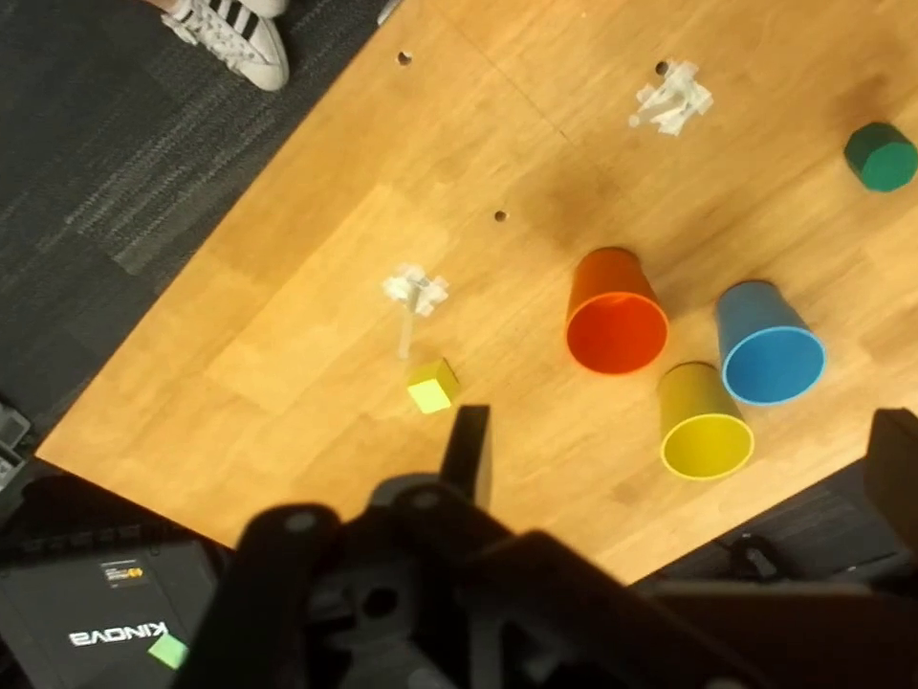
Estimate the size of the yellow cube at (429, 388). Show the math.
Real span ≈ 4.2 cm
Edges: (413, 397), (455, 376)
Span in pixels = sqrt((455 - 413)^2 + (397 - 376)^2) = 47 px
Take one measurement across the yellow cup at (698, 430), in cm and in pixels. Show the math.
Real span ≈ 10.2 cm
Edges: (666, 373), (723, 476)
Span in pixels = sqrt((723 - 666)^2 + (476 - 373)^2) = 118 px
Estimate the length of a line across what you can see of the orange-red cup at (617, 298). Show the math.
Real span ≈ 10.1 cm
Edges: (617, 248), (617, 374)
Span in pixels = 374 - 248 = 126 px
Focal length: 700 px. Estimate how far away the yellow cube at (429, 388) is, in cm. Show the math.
Distance from the camera = focal length * real span / span in pixels = 700 * 4.2 / 47 = 62.6 cm
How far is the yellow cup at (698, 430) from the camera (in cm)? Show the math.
Distance from the camera = focal length * real span / span in pixels = 700 * 10.2 / 118 = 60.5 cm
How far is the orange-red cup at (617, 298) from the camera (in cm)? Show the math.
Distance from the camera = focal length * real span / span in pixels = 700 * 10.1 / 126 = 56.1 cm
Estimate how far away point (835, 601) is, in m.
0.09
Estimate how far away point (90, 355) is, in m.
1.56
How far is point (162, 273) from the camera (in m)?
1.41
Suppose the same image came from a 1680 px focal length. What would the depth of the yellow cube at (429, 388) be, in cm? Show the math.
Distance from the camera = focal length * real span / span in pixels = 1680 * 4.2 / 47 = 150.1 cm
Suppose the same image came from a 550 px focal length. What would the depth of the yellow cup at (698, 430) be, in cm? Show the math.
Distance from the camera = focal length * real span / span in pixels = 550 * 10.2 / 118 = 47.5 cm
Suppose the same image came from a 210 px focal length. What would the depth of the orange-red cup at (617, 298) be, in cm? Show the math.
Distance from the camera = focal length * real span / span in pixels = 210 * 10.1 / 126 = 16.8 cm
